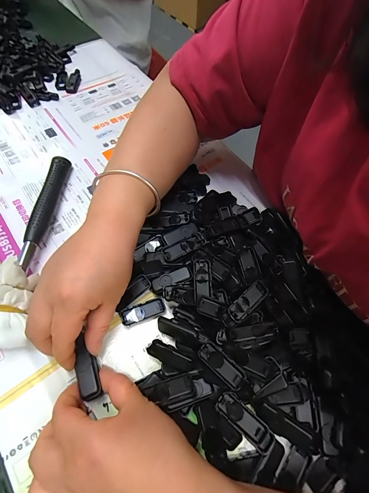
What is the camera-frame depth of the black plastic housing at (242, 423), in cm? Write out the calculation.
Edge pixels: (220, 396), (270, 446)
Physical size parallel to the image plane ≈ 6.0 cm
Size in the image = √((270 − 220)² + (446 − 396)²) = 71 px
Focal length ≈ 250 px
Depth = focal length × physical size ÷ size in the image = 250 × 6.0 ÷ 71 = 21.1 cm
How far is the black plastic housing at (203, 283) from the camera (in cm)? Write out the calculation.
Edge pixels: (198, 259), (199, 300)
Physical size parallel to the image plane ≈ 4.3 cm
Size in the image = √((199 − 198)² + (300 − 259)²) = 41 px
Depth = focal length × physical size ÷ size in the image = 250 × 4.3 ÷ 41 = 26.2 cm
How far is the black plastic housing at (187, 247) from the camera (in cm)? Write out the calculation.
Edge pixels: (164, 257), (205, 239)
Physical size parallel to the image plane ≈ 5.1 cm
Size in the image = √((205 − 164)² + (257 − 239)²) = 45 px
Depth = focal length × physical size ÷ size in the image = 250 × 5.1 ÷ 45 = 28.3 cm
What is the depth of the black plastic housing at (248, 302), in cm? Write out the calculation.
Edge pixels: (231, 318), (264, 286)
Physical size parallel to the image plane ≈ 4.6 cm
Size in the image = √((264 − 231)² + (318 − 286)²) = 46 px
Depth = focal length × physical size ÷ size in the image = 250 × 4.6 ÷ 46 = 25.0 cm
